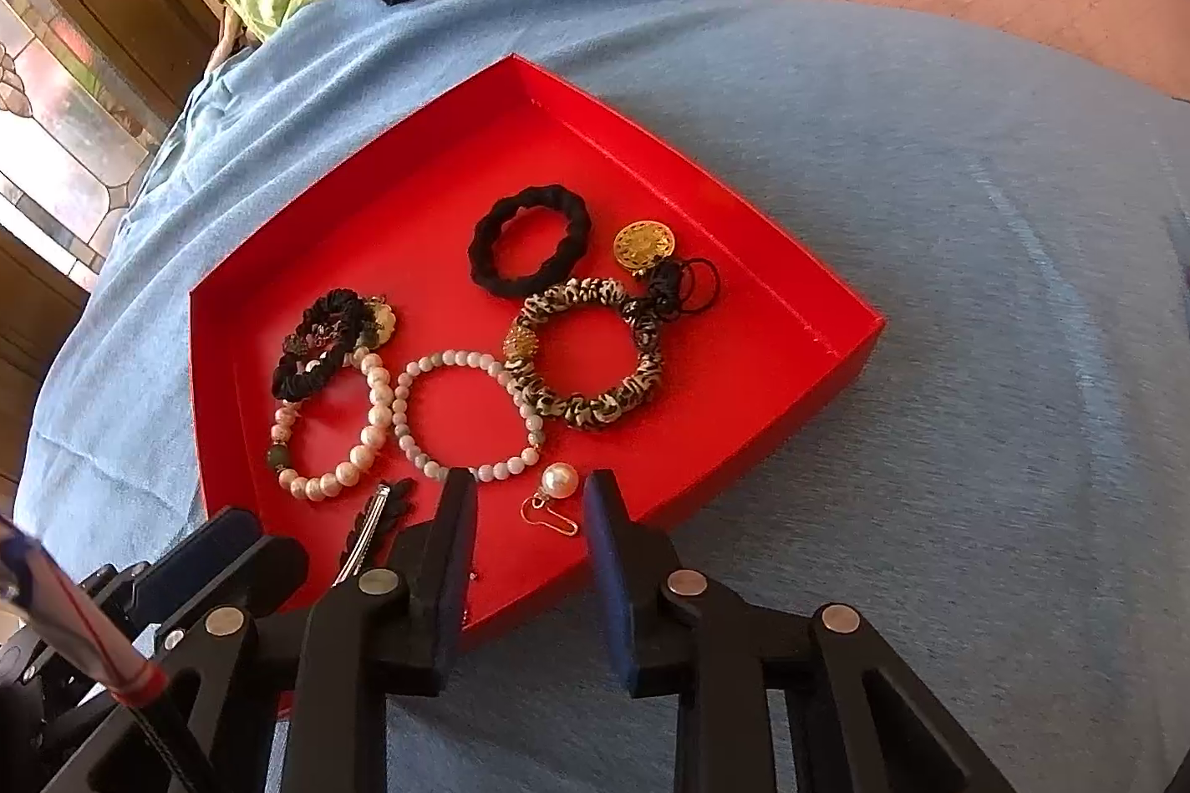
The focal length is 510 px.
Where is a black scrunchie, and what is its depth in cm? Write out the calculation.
Location: (556, 198)
Opposite edges: (470, 267), (588, 215)
Size in pixels = sqrt((588 - 470)^2 + (267 - 215)^2) = 129 px
True size: about 5.5 cm
Depth = focal length * true size / size in pixels = 510 * 5.5 / 129 = 21.7 cm
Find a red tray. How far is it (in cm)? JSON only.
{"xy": [389, 225], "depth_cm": 26.4}
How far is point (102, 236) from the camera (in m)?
0.69
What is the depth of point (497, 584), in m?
0.16
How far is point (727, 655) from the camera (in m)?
0.06
